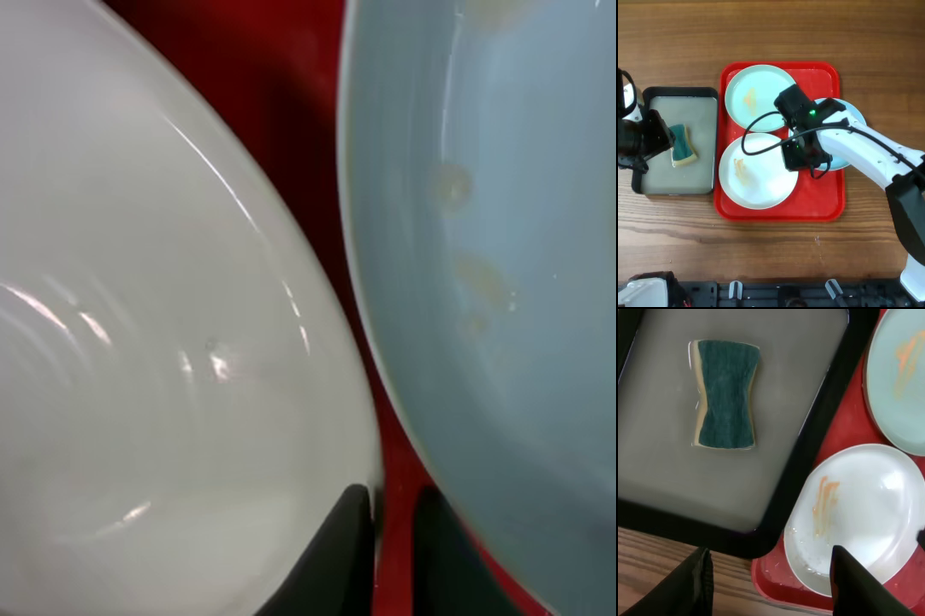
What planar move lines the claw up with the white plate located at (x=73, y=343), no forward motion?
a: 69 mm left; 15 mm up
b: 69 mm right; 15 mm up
a
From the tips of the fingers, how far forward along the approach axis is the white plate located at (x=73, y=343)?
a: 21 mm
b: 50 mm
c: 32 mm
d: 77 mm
c
